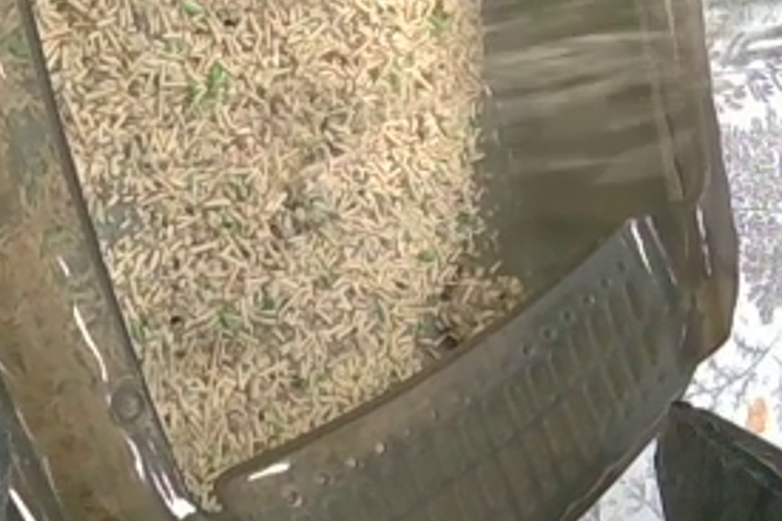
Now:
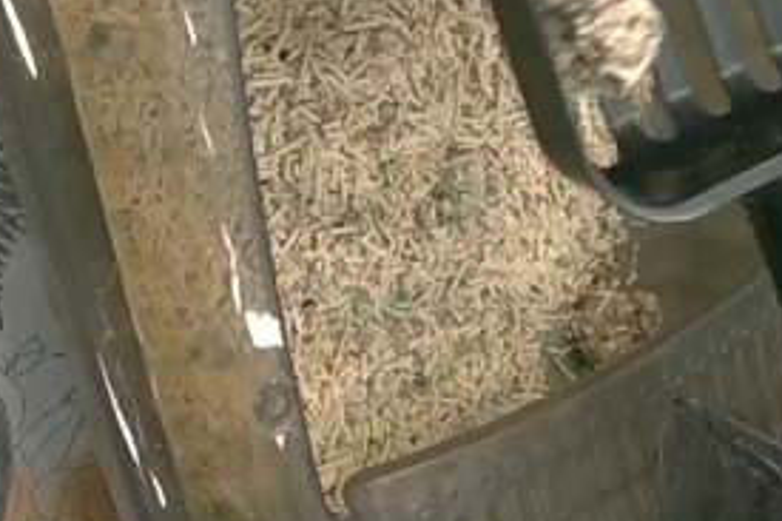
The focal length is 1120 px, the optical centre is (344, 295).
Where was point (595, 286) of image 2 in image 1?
[460, 276]
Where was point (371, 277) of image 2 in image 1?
[235, 289]
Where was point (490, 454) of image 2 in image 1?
[356, 438]
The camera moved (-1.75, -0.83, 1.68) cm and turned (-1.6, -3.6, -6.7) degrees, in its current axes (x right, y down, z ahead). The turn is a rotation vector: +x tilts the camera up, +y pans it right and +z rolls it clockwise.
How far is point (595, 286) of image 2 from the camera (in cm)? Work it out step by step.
Match in image 1: (460, 276)
Lens distortion: small
With the camera's turn undone = (460, 276) rotated by (1.6, 3.6, 6.7) degrees = (535, 262)
Parallax in x = 535 - 595 = -60 px
Pixels from centre = 535 - 344 = 191 px
Depth = (focal length * move right - pixels from centre * move ahead) / parallax = (1120 * (-1.75) - 191 * 1.68) / (-60) = (-1960 - 320.88) / (-60) = -2280.88 / (-60) = 38.0 cm
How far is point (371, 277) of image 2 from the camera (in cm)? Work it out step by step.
Match in image 1: (235, 289)
Lens distortion: small
With the camera's turn undone = (235, 289) rotated by (1.6, 3.6, 6.7) degrees = (309, 249)
Parallax in x = 309 - 371 = -62 px
Pixels from centre = 309 - 344 = -35 px
Depth = (focal length * move right - pixels from centre * move ahead) / parallax = (1120 * (-1.75) - (-35) * 1.68) / (-62) = (-1960 - (-58.8)) / (-62) = -1901.2 / (-62) = 30.7 cm
